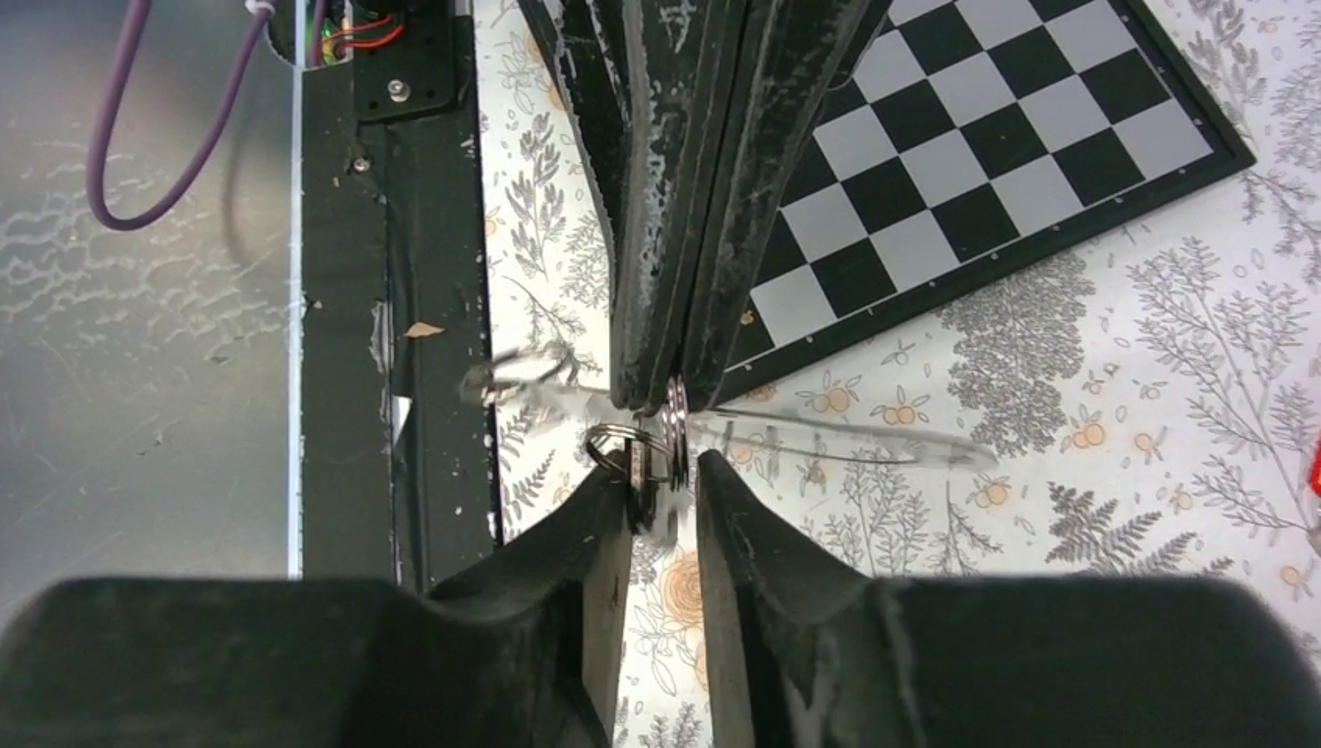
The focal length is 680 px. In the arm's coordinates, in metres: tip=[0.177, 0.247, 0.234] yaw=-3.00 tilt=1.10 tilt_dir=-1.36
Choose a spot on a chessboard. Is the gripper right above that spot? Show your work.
Chessboard: at (1021, 123)
Where the gripper would land: (725, 503)
Offset right in the image ~ 0.168 m
Offset up in the image ~ 0.200 m
Image right, in the arm's axes = (cos(yaw), sin(yaw)) = (cos(-3.00), sin(-3.00)) = (-0.990, -0.141)
Image up, in the arm's axes = (-sin(yaw), cos(yaw)) = (0.141, -0.990)
Move = offset right * image right + offset up * image up = 0.168 * (-0.990, -0.141) + 0.200 * (0.141, -0.990) = (-0.138, -0.222) m
Goal = tip + move = (0.177, 0.247) + (-0.138, -0.222) = (0.039, 0.025) m
Distance to move = sqrt((-0.138)**2 + (-0.222)**2) = 0.261 m
Lined up (within 0.02 m)? 0.261 >= 0.02, so no
